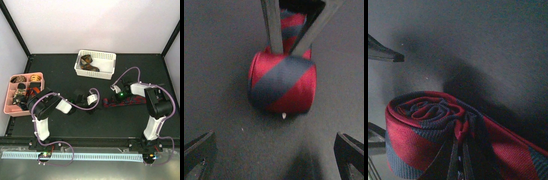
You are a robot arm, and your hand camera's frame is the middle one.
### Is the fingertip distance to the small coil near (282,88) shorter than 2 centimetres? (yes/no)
No.

